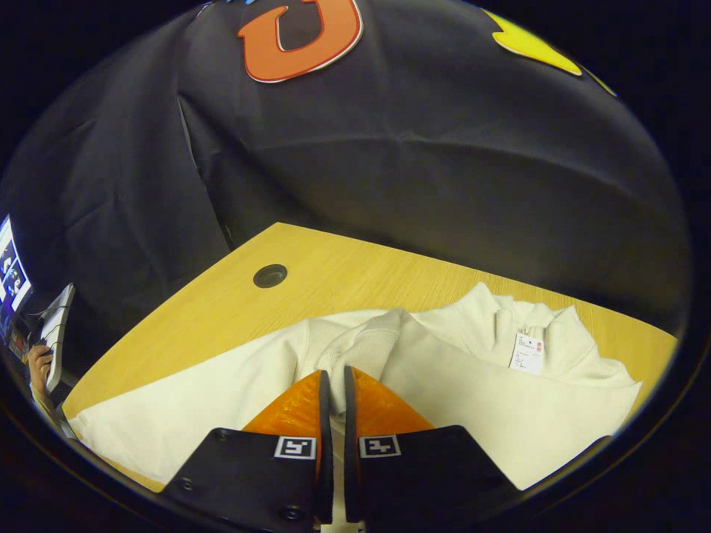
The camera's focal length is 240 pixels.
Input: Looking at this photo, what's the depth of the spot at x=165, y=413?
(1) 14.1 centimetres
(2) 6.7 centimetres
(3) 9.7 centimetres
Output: 1
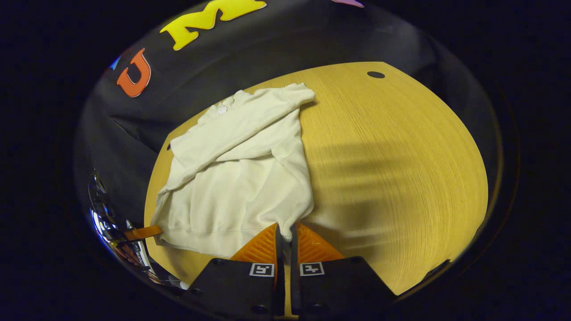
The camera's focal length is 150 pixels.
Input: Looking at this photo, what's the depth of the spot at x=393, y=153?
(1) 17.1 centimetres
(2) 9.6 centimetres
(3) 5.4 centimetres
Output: 1
